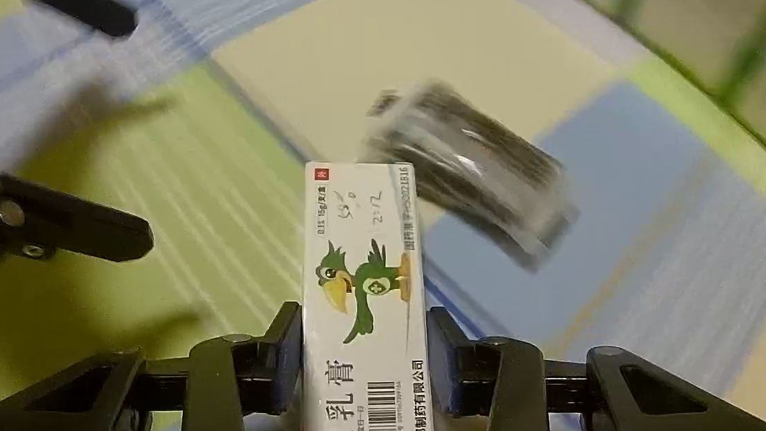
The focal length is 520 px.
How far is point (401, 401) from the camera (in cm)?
12.3
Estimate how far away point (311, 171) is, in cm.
16.7
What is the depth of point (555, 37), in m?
0.28
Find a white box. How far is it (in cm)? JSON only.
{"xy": [367, 384], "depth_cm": 12.6}
